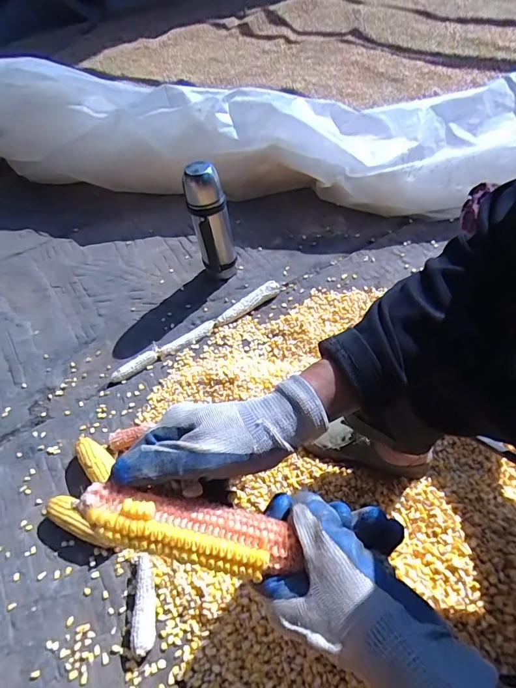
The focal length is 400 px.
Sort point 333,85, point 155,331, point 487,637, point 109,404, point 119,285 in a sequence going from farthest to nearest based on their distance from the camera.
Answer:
point 333,85, point 119,285, point 155,331, point 109,404, point 487,637

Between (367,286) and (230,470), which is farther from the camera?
(367,286)

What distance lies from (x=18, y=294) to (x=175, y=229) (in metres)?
0.50

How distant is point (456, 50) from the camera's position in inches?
85.88

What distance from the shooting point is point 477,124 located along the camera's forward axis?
4.343 ft

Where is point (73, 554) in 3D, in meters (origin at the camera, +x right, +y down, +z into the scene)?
(-0.331, 0.377, 0.712)

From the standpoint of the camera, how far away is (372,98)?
1.88 meters

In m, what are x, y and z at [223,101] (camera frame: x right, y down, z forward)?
(-0.109, -0.773, 1.266)

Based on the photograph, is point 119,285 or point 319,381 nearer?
point 319,381

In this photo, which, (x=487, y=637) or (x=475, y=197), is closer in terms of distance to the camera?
(x=487, y=637)

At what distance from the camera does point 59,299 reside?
1.14 metres

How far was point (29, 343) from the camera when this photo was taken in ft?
3.44

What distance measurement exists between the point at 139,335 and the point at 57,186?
85.7cm

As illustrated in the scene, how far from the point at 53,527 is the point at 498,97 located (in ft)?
5.96

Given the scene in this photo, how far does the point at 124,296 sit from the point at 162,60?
203.0 cm

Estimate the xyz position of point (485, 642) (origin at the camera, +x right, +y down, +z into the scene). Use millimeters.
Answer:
(290, 381, 506)

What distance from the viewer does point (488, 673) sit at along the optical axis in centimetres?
18.3

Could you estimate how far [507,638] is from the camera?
50.9cm

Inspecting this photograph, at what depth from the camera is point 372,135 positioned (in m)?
1.22

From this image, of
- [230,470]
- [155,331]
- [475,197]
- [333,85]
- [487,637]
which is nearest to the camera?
[230,470]

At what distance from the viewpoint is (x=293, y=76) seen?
209.4 cm

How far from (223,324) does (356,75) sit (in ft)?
6.02

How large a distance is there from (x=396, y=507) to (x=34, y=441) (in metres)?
0.75
